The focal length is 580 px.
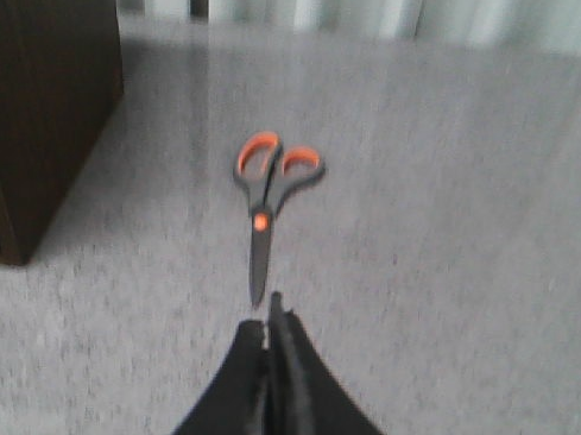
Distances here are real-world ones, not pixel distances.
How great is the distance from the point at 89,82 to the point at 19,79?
5.20 inches

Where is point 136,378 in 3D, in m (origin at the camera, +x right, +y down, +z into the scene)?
(-0.092, 0.096, 0.350)

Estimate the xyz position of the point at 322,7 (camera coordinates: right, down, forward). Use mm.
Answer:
(40, -266, 740)

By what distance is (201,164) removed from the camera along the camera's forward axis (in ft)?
1.68

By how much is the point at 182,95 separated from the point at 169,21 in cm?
18.4

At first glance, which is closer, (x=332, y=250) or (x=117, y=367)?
(x=117, y=367)

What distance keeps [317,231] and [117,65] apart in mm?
259

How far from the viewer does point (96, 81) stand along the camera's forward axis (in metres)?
0.50

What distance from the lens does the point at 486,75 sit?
0.70 meters

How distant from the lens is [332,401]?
8.2 cm

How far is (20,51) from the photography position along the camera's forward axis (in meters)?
0.35

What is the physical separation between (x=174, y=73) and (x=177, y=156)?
6.02 inches

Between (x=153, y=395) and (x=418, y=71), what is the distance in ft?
1.62

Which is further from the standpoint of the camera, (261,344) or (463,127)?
(463,127)

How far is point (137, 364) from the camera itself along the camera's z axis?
357mm

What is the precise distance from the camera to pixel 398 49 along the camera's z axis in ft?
2.40

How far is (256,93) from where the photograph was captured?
0.61m

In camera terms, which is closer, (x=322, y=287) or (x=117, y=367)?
(x=117, y=367)

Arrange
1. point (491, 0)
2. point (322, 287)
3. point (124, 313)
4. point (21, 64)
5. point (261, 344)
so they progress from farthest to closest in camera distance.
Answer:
point (491, 0), point (322, 287), point (124, 313), point (21, 64), point (261, 344)

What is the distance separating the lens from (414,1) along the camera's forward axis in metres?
0.73

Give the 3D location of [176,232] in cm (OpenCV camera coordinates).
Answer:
(-8.8, 1.1, 44.5)

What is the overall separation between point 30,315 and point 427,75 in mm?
503

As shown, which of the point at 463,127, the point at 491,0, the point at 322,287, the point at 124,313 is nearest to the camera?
the point at 124,313
